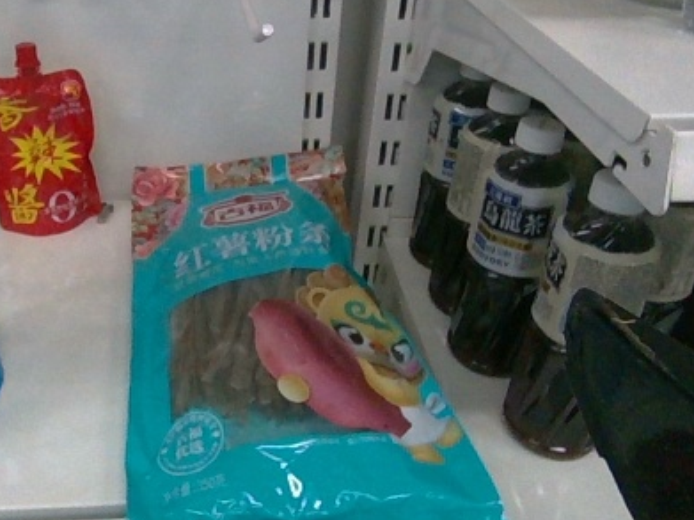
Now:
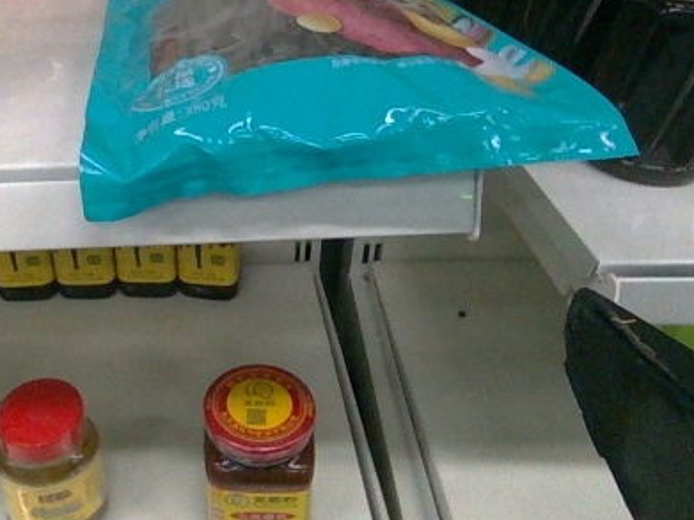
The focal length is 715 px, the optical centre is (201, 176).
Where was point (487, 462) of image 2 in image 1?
out of view
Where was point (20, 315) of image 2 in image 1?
hidden
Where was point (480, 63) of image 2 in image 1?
[408, 427]
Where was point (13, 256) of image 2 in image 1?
hidden
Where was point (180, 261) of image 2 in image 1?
hidden
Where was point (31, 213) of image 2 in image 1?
out of view
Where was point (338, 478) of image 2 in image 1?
out of view
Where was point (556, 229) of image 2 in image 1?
hidden
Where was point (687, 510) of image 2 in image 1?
on the gripper
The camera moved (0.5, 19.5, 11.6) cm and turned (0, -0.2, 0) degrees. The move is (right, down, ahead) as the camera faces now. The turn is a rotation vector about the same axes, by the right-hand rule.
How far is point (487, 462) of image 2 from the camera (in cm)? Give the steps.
In image 1: out of view, so can't triangulate
Depth by eye: about 54.1 cm
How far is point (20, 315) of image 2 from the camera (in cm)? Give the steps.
In image 1: hidden, so can't triangulate
Depth by eye: about 68.5 cm
